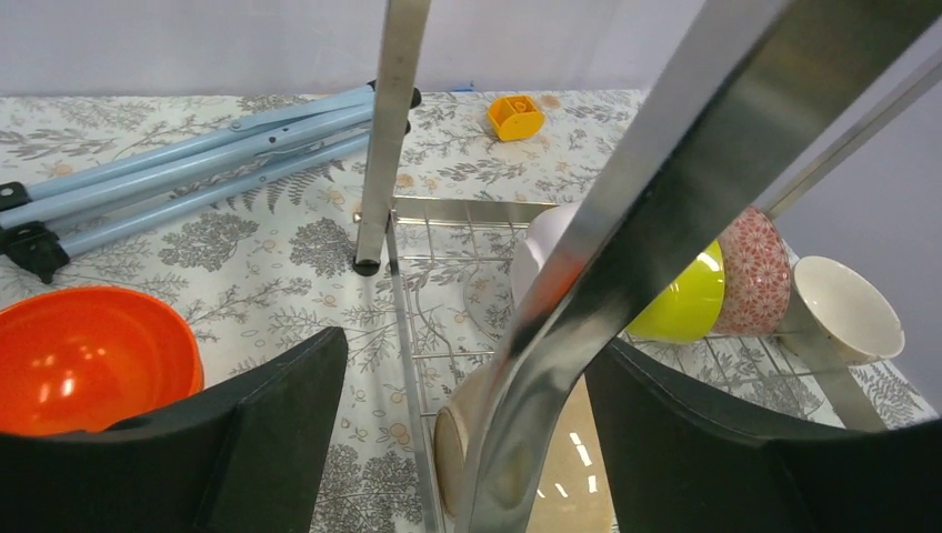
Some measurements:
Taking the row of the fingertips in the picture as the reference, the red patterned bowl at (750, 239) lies above it.
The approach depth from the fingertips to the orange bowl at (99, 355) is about 5 cm.
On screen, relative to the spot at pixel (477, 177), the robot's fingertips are lower.
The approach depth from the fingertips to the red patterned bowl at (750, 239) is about 16 cm.
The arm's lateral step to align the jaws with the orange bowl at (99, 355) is 20 cm left.
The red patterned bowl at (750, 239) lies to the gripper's right.
